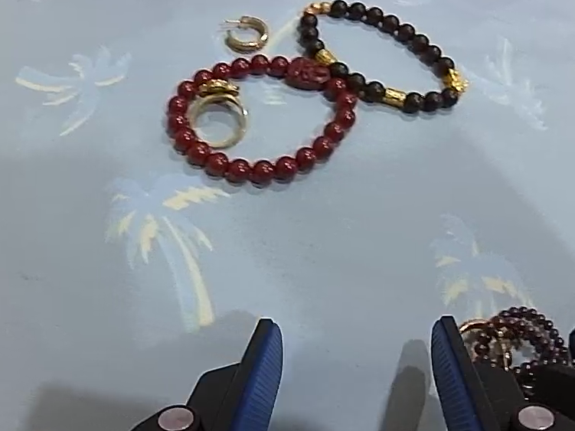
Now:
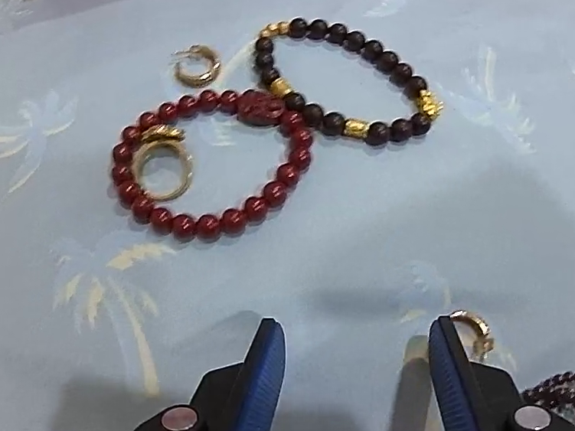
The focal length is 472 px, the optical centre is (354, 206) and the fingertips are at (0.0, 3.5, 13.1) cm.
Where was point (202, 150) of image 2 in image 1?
[254, 107]
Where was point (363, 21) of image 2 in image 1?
[396, 8]
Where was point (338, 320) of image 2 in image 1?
[381, 260]
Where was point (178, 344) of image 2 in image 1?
[230, 277]
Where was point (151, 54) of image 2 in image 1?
[198, 22]
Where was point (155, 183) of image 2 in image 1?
[209, 133]
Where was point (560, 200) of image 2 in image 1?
[569, 171]
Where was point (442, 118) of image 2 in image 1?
[467, 95]
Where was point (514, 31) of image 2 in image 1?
[528, 27]
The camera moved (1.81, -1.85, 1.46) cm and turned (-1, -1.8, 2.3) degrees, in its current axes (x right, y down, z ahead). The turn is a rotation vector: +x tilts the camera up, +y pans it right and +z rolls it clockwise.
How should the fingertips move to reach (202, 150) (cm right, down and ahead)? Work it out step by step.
Same point in image 1: (254, 107)
Lens distortion: small
Without the rotation = (254, 107) rotated by (1, 1.8, -2.3) degrees = (265, 103)
Shift in x = 265 - 202 = 63 px
Pixels from centre = 265 - 354 = -89 px
Depth = (focal length * move right - pixels from centre * move ahead) / shift = (472 * 1.81 - (-89) * 1.46) / 63 = (854.32 - (-129.94)) / 63 = 984.26 / 63 = 15.6 cm
Right of the camera ~ -5.2 cm
Down from the camera ~ -1.9 cm
From the fingertips = (right, down, depth) - fingertips = (-5.2, -1.9, 15.6) - (0.0, 3.5, 13.1) = (-5.2, -5.4, 2.5) cm
Would closing now pinch that exact spot? no
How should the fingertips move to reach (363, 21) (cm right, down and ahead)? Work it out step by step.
Same point in image 1: (396, 8)
Lens distortion: large, but it has little effect on this depth
Without the rotation = (396, 8) rotated by (1, 1.8, -2.3) degrees = (403, -4)
Shift in x = 403 - 363 = 40 px
Pixels from centre = 403 - 354 = 49 px
Depth = (focal length * move right - pixels from centre * move ahead) / shift = (472 * 1.81 - 49 * 1.46) / 40 = (854.32 - 71.54) / 40 = 782.78 / 40 = 19.6 cm
Right of the camera ~ 0.4 cm
Down from the camera ~ -8.1 cm
From the fingertips = (right, down, depth) - fingertips = (0.4, -8.1, 19.6) - (0.0, 3.5, 13.1) = (0.4, -11.6, 6.5) cm
Would closing now pinch that exact spot? no
